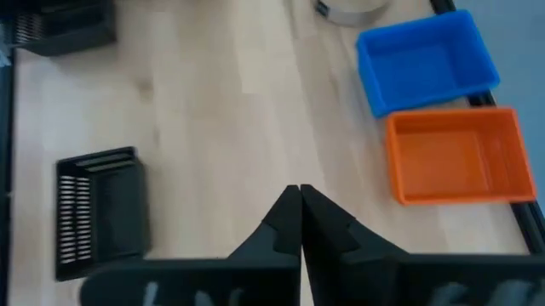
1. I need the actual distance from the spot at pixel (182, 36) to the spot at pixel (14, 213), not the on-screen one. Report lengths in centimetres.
38.1 centimetres.
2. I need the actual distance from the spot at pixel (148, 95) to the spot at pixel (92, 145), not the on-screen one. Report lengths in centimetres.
11.8 centimetres.
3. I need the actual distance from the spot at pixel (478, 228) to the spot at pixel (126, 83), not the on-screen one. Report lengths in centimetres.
57.2 centimetres.
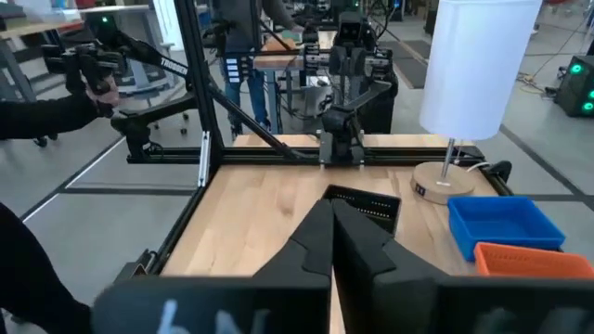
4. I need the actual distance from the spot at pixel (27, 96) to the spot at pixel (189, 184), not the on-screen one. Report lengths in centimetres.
219.6 centimetres.
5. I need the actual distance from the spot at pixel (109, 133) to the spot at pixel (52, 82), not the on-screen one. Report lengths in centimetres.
118.5 centimetres.
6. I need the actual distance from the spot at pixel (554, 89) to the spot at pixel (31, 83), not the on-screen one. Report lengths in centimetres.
581.7 centimetres.
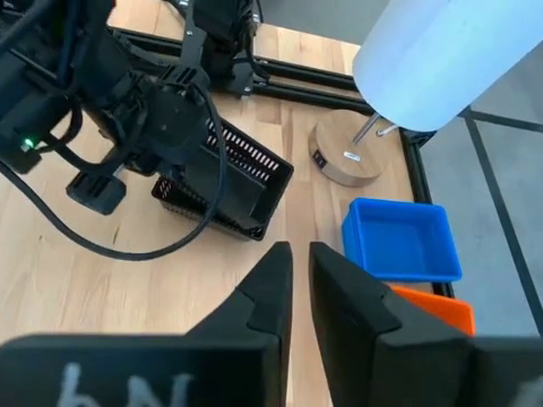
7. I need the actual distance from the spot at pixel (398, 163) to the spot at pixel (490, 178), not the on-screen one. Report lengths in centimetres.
162.7 centimetres.
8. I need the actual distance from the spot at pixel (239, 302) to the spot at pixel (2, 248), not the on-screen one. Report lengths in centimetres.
48.6 centimetres.
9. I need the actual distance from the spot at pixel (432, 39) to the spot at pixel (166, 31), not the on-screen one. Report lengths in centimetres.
46.5 centimetres.
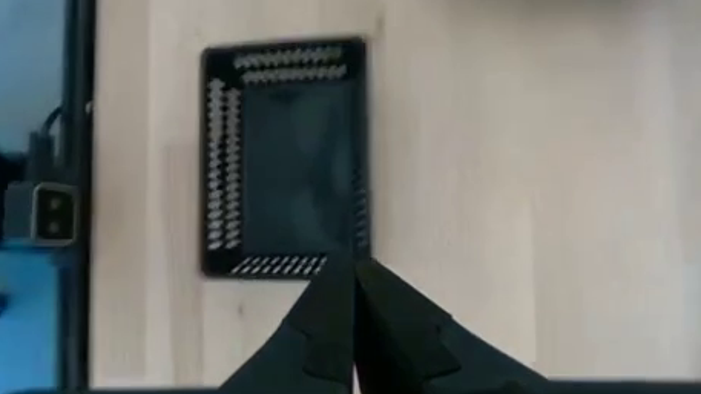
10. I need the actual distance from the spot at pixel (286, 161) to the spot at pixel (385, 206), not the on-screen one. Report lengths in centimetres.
8.2 centimetres.
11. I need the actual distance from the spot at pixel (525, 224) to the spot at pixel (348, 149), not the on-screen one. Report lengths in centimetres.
13.3 centimetres.
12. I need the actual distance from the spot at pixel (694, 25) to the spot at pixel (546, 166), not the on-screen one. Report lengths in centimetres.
13.4 centimetres.
